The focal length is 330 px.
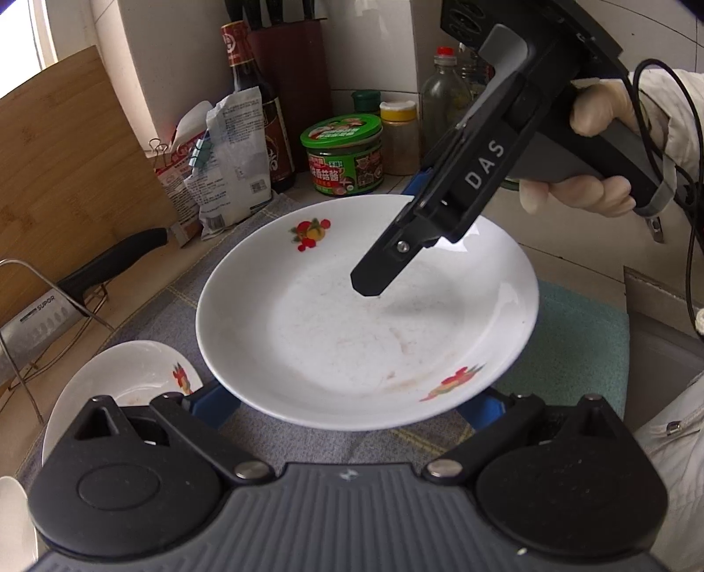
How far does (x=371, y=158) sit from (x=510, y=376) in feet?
0.940

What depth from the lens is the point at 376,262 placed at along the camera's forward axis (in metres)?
0.145

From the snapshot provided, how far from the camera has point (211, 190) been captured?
0.345 m

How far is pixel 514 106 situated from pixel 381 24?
0.373 metres

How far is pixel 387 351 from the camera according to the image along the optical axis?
157mm

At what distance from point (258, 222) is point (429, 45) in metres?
0.339

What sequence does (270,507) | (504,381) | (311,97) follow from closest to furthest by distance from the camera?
1. (270,507)
2. (504,381)
3. (311,97)

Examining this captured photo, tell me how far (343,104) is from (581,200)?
0.417m

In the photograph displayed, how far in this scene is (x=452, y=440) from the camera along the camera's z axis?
185mm

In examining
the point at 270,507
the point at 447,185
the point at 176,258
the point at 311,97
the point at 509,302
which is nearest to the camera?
the point at 270,507

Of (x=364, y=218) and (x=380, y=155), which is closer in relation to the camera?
(x=364, y=218)

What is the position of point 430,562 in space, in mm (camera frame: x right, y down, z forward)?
(13, 41, 37)

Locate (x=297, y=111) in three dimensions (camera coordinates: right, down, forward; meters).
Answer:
(-0.070, -0.253, 0.395)

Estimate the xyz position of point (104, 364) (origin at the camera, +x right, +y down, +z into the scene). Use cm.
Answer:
(-21.2, 6.0, 22.2)

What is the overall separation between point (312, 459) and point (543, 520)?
6.76 inches

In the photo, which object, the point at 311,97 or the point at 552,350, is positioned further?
the point at 311,97

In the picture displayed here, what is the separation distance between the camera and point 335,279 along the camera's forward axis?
0.640ft

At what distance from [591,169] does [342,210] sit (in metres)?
0.161

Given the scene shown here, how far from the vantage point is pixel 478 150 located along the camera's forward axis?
103mm

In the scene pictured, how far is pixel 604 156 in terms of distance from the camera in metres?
0.128

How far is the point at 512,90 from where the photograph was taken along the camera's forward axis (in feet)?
0.315

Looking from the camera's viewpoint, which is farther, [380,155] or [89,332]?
[380,155]

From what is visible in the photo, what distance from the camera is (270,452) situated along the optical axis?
0.636 feet
